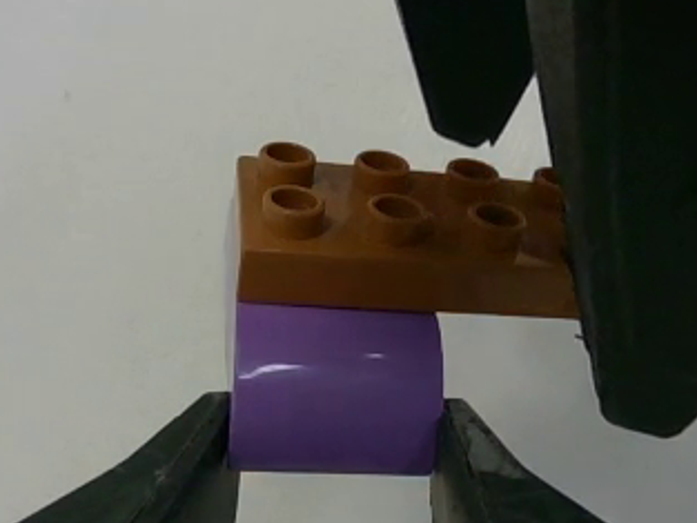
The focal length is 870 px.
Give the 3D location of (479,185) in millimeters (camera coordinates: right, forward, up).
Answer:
(21, 144, 13)

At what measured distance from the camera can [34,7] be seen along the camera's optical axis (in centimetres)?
45.0

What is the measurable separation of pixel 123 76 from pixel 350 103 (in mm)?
116

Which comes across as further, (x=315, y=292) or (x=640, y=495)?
(x=640, y=495)

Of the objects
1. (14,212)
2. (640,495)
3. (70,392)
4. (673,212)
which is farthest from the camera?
(14,212)

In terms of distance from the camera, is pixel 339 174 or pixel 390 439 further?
pixel 339 174

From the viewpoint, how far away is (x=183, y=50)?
414 millimetres

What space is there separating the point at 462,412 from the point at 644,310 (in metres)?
0.05

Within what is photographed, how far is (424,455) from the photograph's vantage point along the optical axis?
126 millimetres

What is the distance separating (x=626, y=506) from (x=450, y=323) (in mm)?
94

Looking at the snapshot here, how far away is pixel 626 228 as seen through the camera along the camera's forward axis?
84 mm

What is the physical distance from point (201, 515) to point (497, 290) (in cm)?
5.4

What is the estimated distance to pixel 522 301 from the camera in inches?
5.22

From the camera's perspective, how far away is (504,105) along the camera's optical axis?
0.17 meters

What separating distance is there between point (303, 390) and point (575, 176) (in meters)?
0.05

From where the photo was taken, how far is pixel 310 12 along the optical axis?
1.308 feet

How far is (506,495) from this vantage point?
0.316 feet

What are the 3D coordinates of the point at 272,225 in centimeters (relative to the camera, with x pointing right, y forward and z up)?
(-1.1, 12.6, 0.5)

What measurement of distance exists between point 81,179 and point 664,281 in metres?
0.36

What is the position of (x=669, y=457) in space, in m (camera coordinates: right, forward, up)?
(0.114, 0.305, -0.069)

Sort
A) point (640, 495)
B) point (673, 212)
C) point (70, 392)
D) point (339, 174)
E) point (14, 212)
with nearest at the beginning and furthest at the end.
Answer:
point (673, 212)
point (339, 174)
point (640, 495)
point (70, 392)
point (14, 212)

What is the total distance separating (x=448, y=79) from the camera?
167 millimetres

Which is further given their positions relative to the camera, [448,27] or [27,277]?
[27,277]
